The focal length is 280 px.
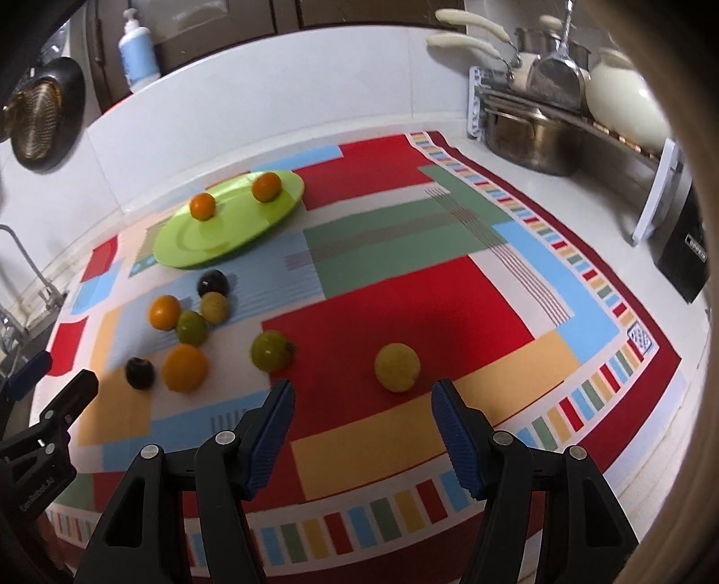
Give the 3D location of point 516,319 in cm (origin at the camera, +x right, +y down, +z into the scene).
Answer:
(11.6, 0.8, 18.9)

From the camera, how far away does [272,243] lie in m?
0.28

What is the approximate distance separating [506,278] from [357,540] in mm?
223

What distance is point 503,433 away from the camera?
0.07 metres

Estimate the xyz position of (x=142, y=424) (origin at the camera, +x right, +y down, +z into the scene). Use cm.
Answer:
(-17.7, 9.2, 15.4)

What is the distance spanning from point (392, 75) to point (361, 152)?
0.17m

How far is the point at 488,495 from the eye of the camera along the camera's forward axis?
5.9 cm

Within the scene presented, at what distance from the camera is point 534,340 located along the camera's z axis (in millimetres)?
176

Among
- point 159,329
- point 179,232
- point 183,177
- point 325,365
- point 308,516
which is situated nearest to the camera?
point 308,516

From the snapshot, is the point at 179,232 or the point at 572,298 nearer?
the point at 572,298

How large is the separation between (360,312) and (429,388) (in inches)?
3.03

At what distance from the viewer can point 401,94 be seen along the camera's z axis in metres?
0.39

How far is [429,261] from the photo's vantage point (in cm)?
23.7

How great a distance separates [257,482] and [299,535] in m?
0.09

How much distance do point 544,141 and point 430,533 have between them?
1.693ft

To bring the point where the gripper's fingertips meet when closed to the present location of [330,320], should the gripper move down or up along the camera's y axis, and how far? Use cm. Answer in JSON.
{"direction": "up", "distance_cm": 2.8}

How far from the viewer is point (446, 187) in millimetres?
326

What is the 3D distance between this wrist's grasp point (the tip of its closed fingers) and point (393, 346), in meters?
0.04

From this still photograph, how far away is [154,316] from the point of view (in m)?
0.20

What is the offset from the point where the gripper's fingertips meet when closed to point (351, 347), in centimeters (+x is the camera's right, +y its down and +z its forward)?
(-1.0, -1.0, 5.9)

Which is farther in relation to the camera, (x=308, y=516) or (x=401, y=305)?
(x=401, y=305)

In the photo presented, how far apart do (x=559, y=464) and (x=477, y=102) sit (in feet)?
1.93

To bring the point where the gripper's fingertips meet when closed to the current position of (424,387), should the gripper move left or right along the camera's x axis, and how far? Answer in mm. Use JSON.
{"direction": "right", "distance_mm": 37}

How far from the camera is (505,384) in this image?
0.16 metres

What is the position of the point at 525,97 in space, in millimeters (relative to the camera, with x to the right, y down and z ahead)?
(261, -340, 288)

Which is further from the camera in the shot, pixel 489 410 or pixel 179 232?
pixel 179 232

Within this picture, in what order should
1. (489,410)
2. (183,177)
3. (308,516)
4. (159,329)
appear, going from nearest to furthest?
(308,516) < (489,410) < (159,329) < (183,177)
